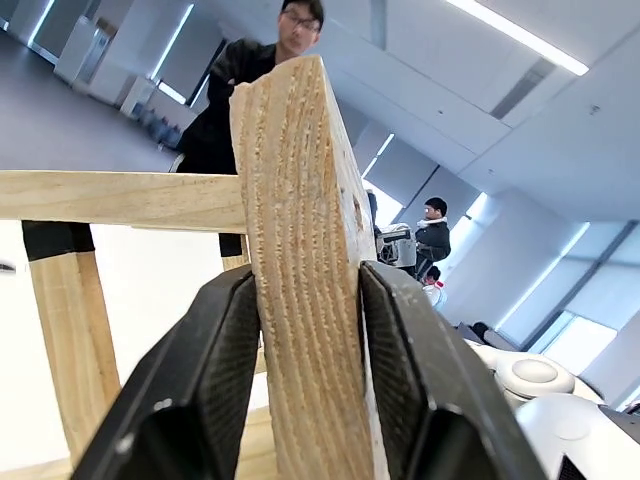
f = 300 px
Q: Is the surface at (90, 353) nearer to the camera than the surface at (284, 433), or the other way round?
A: surface at (284, 433)
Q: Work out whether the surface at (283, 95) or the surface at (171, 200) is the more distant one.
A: surface at (171, 200)
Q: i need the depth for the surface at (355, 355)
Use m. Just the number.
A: 0.085
